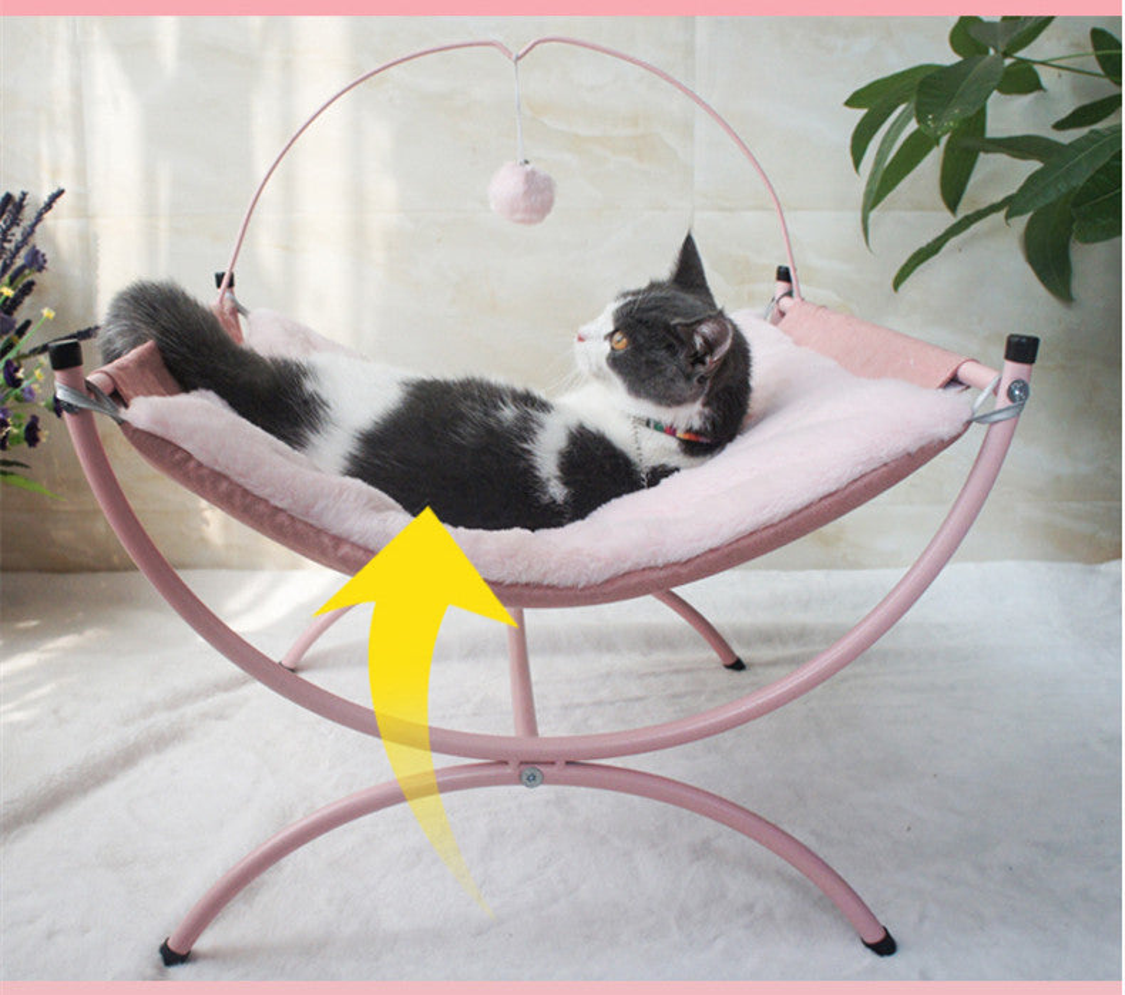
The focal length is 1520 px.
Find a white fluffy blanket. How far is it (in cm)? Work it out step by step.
Pixel: (628, 528)
Edge pixels: (138, 426), (964, 420)
Size in the image = sqrt((964 - 138)^2 + (426 - 420)^2) = 826 px
True size ≈ 43.9 cm
Depth = focal length * true size / size in the image = 1520 * 43.9 / 826 = 80.8 cm
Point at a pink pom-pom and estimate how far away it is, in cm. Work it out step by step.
Pixel: (521, 192)
Edge pixels: (492, 181), (553, 205)
Size in the image = sqrt((553 - 492)^2 + (205 - 181)^2) = 66 px
True size ≈ 4.3 cm
Depth = focal length * true size / size in the image = 1520 * 4.3 / 66 = 99.0 cm
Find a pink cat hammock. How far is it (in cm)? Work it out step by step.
Pixel: (621, 550)
Edge pixels: (137, 564), (991, 486)
Size in the image = sqrt((991 - 137)^2 + (564 - 486)^2) = 858 px
True size ≈ 45.8 cm
Depth = focal length * true size / size in the image = 1520 * 45.8 / 858 = 81.1 cm
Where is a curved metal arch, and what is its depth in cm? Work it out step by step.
Pixel: (554, 775)
Edge pixels: (184, 917), (816, 854)
Size in the image = sqrt((816 - 184)^2 + (917 - 854)^2) = 635 px
True size ≈ 35.9 cm
Depth = focal length * true size / size in the image = 1520 * 35.9 / 635 = 85.9 cm
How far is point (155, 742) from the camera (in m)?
1.047
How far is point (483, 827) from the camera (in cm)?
94.9
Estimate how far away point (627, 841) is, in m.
0.943
